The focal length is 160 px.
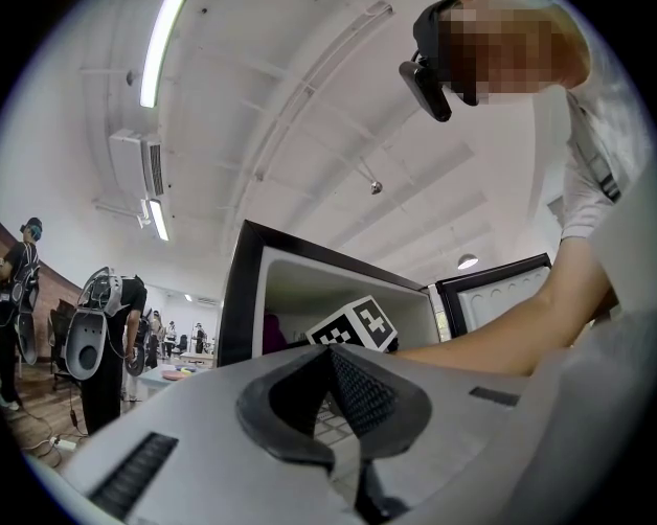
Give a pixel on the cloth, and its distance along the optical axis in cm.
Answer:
(273, 334), 26.3 cm

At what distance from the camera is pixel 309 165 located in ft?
7.990

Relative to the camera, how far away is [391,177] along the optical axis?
8.571 feet

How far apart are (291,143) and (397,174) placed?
1.903m

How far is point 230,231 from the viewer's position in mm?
3304

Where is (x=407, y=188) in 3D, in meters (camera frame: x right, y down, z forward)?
(1.582, -1.480, 2.810)

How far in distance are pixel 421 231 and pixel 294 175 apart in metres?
3.254

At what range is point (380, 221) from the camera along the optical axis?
3.432 meters

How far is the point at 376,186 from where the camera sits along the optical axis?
7.104 feet

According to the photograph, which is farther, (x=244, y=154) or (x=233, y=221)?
(x=233, y=221)

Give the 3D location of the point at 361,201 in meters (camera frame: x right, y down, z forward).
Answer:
(0.676, -1.258, 3.082)

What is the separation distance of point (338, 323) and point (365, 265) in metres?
0.096

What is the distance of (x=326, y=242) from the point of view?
13.510 ft

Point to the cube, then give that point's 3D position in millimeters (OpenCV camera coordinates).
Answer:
(352, 324), at (25, 66, 159)

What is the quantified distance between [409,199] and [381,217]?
71.6 centimetres

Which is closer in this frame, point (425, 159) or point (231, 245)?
point (425, 159)

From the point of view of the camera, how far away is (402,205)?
3.074 m

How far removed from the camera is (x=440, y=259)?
4.239 m

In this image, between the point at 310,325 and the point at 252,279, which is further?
the point at 310,325
